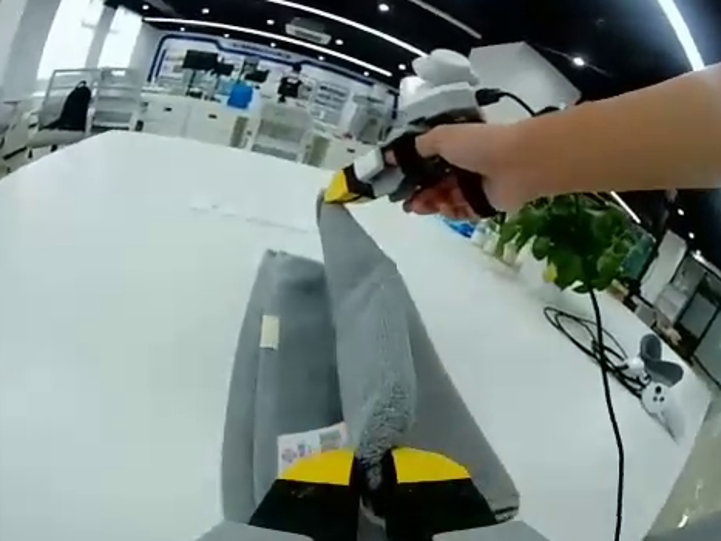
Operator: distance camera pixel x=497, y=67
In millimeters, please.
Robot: Estimated at 2950mm.
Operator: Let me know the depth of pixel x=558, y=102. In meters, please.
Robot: Its depth is about 2.852m.
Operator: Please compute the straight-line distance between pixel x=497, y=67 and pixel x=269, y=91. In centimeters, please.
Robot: I get 248.3cm.
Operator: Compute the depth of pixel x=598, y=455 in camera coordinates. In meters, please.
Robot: Around 0.261m.
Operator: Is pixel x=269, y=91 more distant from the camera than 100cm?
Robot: yes
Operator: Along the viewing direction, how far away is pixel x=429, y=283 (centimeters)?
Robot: It's about 51.9cm away.
